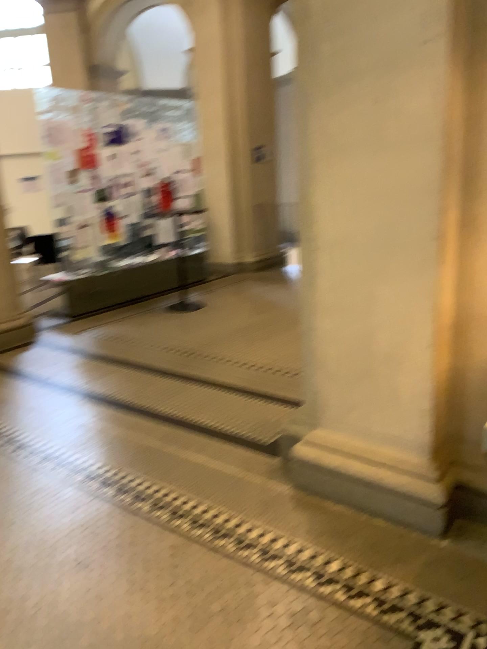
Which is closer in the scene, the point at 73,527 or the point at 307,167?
the point at 307,167

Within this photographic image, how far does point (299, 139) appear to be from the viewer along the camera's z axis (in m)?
2.26

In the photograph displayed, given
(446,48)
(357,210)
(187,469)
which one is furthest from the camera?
(187,469)

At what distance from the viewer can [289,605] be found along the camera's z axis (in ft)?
6.32

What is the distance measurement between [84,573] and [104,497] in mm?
523

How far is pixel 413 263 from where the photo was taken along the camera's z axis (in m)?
2.07

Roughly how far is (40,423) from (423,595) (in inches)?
99.0

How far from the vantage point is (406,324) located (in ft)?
7.07

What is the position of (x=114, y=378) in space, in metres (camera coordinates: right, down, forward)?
(-1.02, 0.43, 4.24)

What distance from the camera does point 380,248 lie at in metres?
2.14

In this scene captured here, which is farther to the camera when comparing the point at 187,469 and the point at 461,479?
the point at 187,469

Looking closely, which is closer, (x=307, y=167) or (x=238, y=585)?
(x=238, y=585)

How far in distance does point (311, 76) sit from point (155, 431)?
7.13 ft

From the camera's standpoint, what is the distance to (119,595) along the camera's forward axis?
2.01 m

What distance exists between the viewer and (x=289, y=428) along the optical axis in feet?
10.1

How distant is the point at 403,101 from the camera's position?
1.95 metres

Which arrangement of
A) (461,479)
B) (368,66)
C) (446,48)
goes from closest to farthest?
(446,48) < (368,66) < (461,479)

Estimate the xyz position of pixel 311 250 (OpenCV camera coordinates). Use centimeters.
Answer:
(29, -31, 234)

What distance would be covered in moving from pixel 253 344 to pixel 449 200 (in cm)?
296

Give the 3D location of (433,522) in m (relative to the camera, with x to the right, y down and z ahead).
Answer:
(0.77, 0.82, 2.21)

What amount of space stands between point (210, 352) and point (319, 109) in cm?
287

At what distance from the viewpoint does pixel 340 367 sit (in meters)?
2.38

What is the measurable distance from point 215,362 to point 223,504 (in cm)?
201
